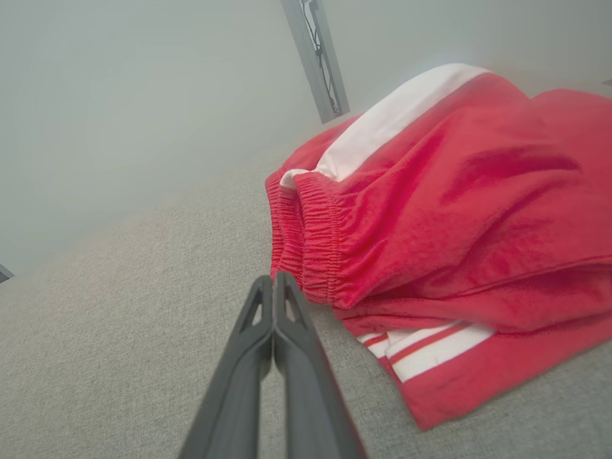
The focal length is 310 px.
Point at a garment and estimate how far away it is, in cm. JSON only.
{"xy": [467, 217], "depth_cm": 14.1}
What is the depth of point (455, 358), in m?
0.131
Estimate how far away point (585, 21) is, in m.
0.629
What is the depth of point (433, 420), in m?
0.126
